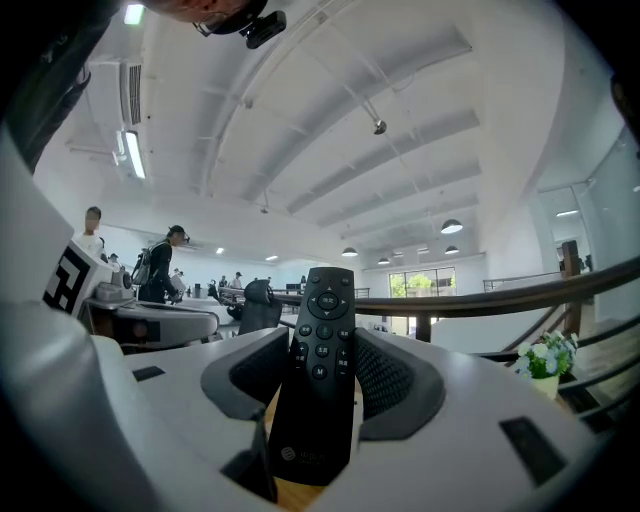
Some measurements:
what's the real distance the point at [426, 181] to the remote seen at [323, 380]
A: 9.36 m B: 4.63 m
B

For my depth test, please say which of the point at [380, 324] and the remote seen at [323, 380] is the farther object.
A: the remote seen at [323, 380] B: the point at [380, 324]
B

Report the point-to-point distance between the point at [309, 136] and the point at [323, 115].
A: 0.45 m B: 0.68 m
A

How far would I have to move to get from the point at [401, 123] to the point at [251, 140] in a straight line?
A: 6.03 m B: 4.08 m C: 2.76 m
C

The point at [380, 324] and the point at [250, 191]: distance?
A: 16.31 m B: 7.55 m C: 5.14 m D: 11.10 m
B

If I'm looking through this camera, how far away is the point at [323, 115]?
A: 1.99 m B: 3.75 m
A

